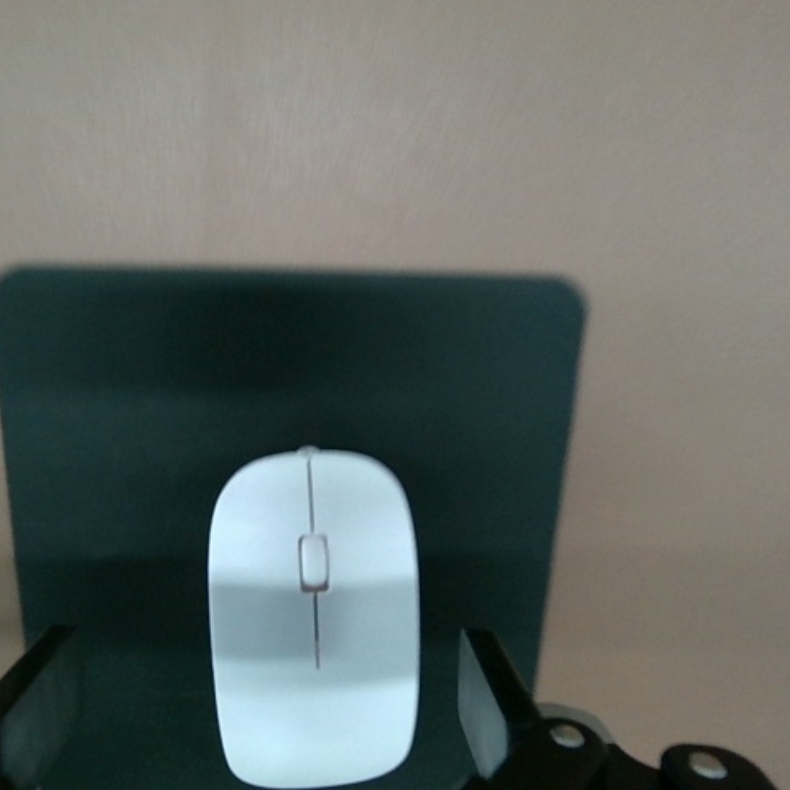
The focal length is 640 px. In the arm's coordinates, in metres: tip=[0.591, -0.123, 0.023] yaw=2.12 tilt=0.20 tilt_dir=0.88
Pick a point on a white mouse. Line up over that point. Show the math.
White mouse: pixel (311, 613)
Where the gripper would land: (272, 589)
Gap right in the picture ≈ 0.011 m
Gap up in the picture ≈ -0.008 m
Picture right, in the arm's axes = (cos(yaw), sin(yaw)) = (cos(2.12), sin(2.12)) = (-0.522, 0.853)
Picture up, in the arm's axes = (-sin(yaw), cos(yaw)) = (-0.853, -0.522)
Move = gap right × picture right + gap up × picture up = 0.011 × (-0.522, 0.853) + (-0.008) × (-0.853, -0.522) = (0.001, 0.014) m
New position = tip + move = (0.591, -0.123) + (0.001, 0.014) = (0.592, -0.109) m
Distance to move = √(0.001² + 0.014²) = 0.014 m
Lined up before moving (within 0.02 m)? 0.014 < 0.02, so yes
